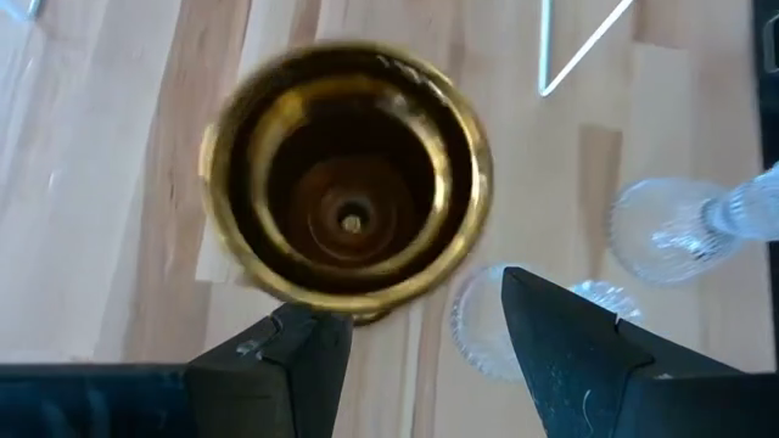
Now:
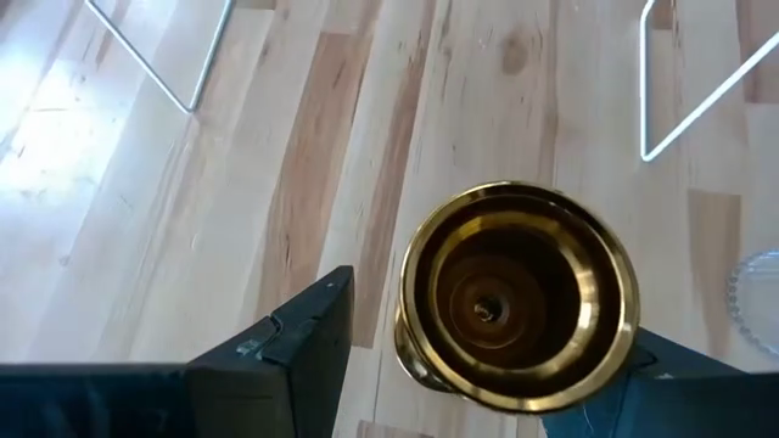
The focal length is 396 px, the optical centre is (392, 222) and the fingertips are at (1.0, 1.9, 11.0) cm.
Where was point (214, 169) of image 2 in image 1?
[71, 91]
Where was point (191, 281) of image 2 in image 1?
[52, 228]
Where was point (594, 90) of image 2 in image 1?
[500, 20]
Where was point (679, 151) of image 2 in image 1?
[575, 87]
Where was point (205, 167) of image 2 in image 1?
[58, 88]
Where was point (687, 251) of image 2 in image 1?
[575, 183]
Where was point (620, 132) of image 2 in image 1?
[521, 64]
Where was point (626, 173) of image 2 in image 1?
[525, 108]
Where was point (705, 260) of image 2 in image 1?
[589, 191]
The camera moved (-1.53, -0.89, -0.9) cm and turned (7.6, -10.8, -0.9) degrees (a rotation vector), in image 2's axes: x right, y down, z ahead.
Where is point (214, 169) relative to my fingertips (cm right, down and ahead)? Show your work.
Same point in image 1: (71, 91)
Lens distortion: small, but the point shifts too little to triangulate reliably
Depth by eye ≈ 29.1 cm
Right of the camera = (x - centre x) · depth / focal length = (214 - 392) · 29.1 / 396 = -13.1 cm
Down from the camera = (y - centre y) · depth / focal length = (169 - 222) · 29.1 / 396 = -3.9 cm
Offset = (right, down, depth) - fingertips = (-13.1, -3.9, 29.1) - (1.0, 1.9, 11.0) = (-14.1, -5.8, 18.1) cm
Would closing now pinch that exact spot? no
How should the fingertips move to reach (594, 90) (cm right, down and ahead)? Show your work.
Same point in image 1: (500, 20)
Lens distortion: small
With the camera's turn undone = (500, 20) rotated by (-7.6, 10.8, 0.9) degrees = (579, 73)
Disparity in y = 73 - 90 = -17 px
Pixels from centre = 73 - 222 = -149 px
Depth = (focal length · move down - pixels from centre · move ahead) / disparity = (396 · (-0.89) - (-149) · (-0.9)) / (-17) = (-352.44 - 134.1) / (-17) = -486.54 / (-17) = 28.6 cm
Right of the camera ≈ 14.8 cm
Down from the camera ≈ -9.6 cm
Offset = (right, down, depth) - fingertips = (14.8, -9.6, 28.6) - (1.0, 1.9, 11.0) = (13.8, -11.5, 17.6) cm
Would closing now pinch that exact spot? no
